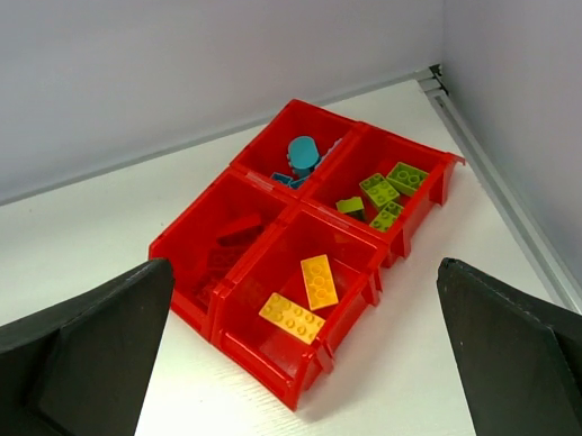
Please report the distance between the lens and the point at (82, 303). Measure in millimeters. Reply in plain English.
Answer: The camera sees the point at (82, 303) at a depth of 104 millimetres.
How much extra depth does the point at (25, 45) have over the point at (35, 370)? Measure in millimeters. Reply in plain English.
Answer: The extra depth of the point at (25, 45) over the point at (35, 370) is 520 millimetres.
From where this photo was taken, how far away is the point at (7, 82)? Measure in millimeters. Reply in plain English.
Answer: The photo places the point at (7, 82) at a depth of 635 millimetres.
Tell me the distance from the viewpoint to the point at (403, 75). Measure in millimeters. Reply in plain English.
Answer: The distance from the camera to the point at (403, 75) is 736 millimetres.
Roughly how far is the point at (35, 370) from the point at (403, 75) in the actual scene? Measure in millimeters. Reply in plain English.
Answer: Measured point to point, the point at (35, 370) and the point at (403, 75) are 747 millimetres apart.
